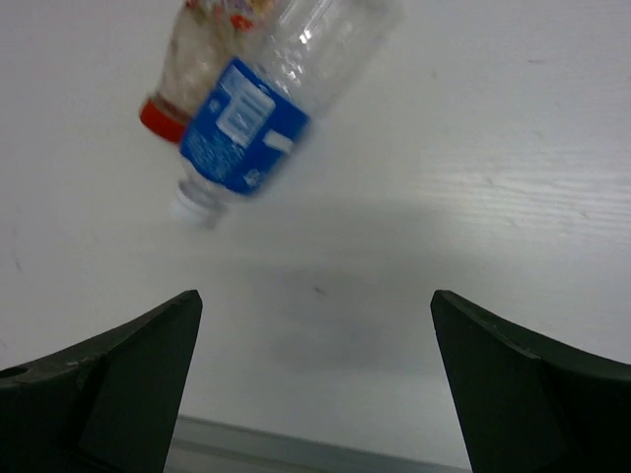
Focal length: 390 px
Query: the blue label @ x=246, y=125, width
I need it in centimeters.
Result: 5.7 cm
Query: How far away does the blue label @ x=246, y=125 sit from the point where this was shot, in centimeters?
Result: 23.0 cm
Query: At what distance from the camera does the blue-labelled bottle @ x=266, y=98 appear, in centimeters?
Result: 22.6 cm
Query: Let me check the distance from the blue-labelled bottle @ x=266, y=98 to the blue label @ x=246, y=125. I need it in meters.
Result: 0.020 m
